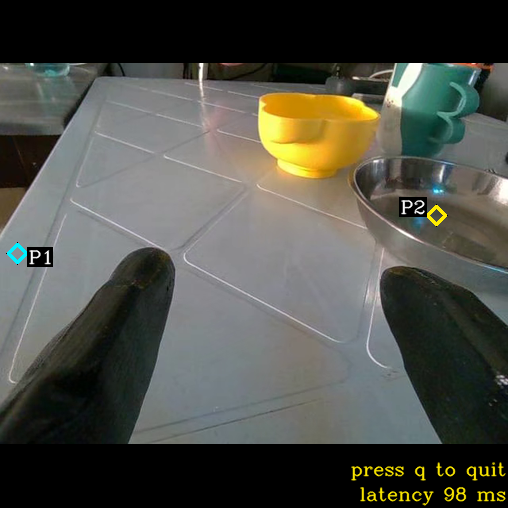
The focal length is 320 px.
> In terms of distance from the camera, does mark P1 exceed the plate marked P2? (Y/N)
N
